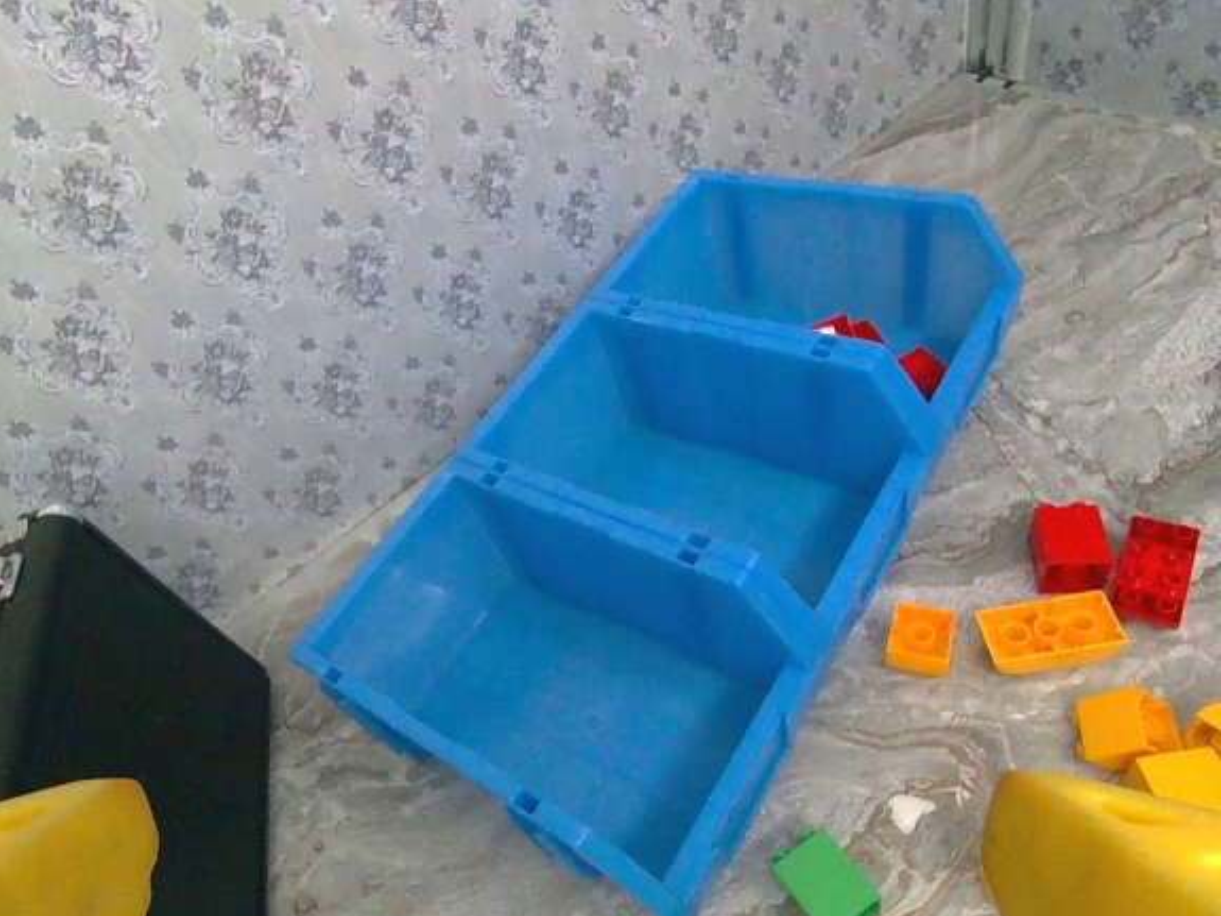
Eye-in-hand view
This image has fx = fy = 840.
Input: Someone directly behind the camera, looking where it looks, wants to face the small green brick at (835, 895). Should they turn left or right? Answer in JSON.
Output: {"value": "right"}
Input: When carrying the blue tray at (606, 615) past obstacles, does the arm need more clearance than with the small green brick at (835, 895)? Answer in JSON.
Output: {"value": "yes"}
